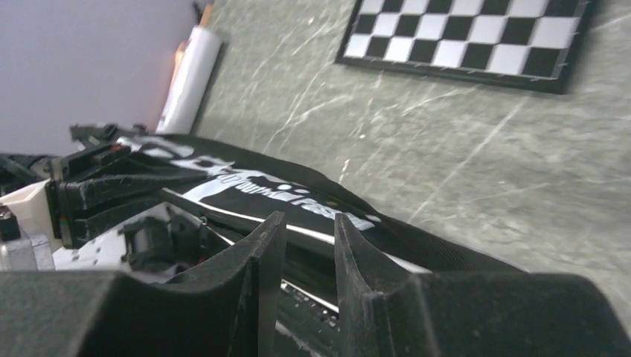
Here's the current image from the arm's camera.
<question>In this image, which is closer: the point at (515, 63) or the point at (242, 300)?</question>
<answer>Depth-wise, of the point at (515, 63) and the point at (242, 300), the nearer is the point at (242, 300).</answer>
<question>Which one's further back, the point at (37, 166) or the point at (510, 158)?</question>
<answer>Between the point at (37, 166) and the point at (510, 158), the object deeper in the scene is the point at (510, 158).</answer>
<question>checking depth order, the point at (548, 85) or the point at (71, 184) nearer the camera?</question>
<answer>Comparing how far the point at (548, 85) and the point at (71, 184) are from the camera, the nearer is the point at (71, 184).</answer>
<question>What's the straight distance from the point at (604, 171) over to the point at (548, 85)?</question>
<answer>distance from the point at (604, 171) to the point at (548, 85) is roughly 4.3 inches</answer>
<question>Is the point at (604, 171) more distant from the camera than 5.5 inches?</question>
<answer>Yes</answer>
